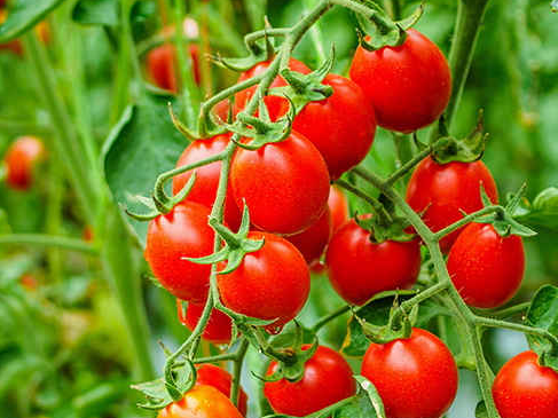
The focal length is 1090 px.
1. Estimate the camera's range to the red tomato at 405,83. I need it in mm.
Looks like 325 millimeters.
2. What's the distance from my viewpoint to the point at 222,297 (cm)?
It's 30.7 centimeters away.
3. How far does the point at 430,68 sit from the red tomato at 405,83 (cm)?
Close to 0.9 centimeters.
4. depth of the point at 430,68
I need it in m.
The point at 430,68 sits about 0.327 meters away.
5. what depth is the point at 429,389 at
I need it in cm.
I'd estimate 31.2 centimeters.
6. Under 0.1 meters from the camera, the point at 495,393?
No.
